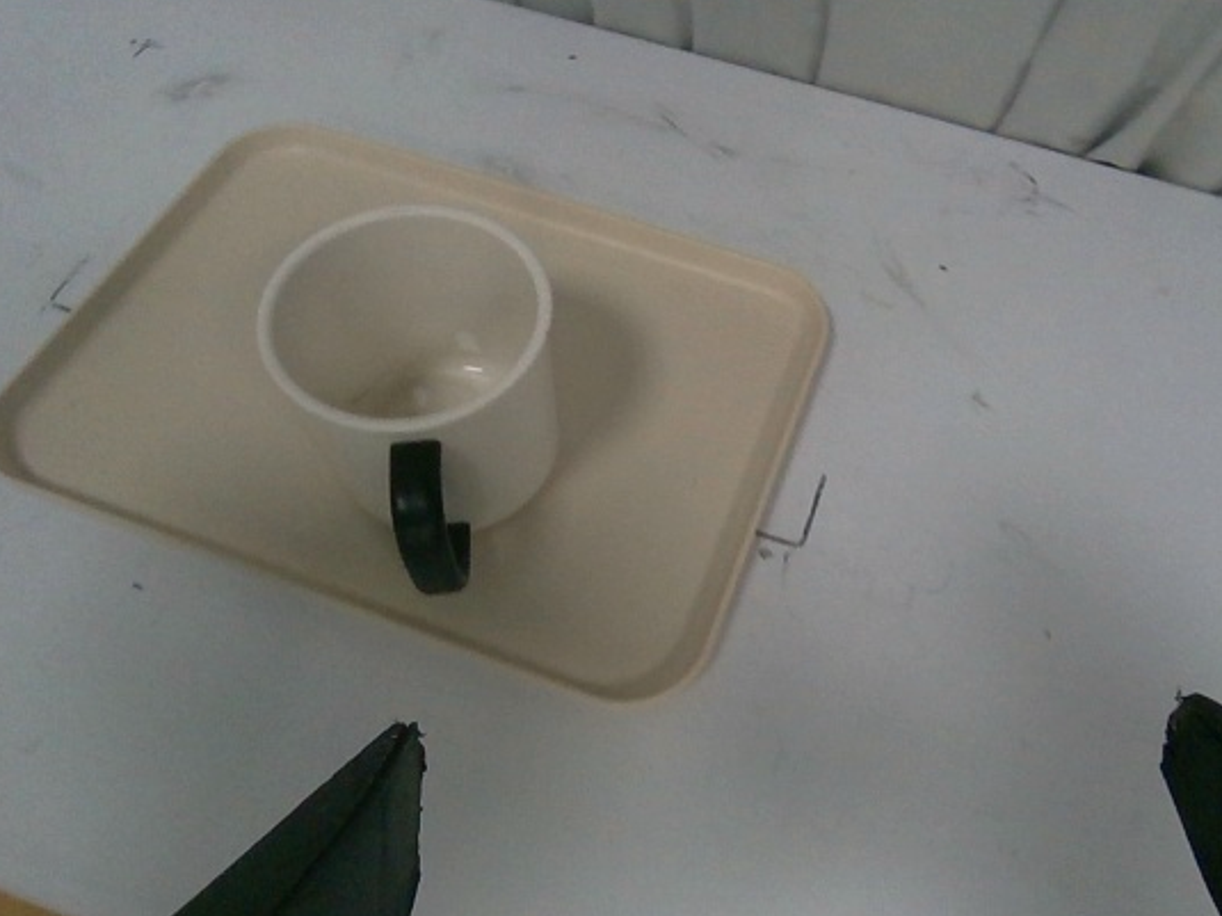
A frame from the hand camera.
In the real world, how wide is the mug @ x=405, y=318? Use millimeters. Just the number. 91
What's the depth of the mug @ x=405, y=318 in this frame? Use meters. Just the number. 0.362
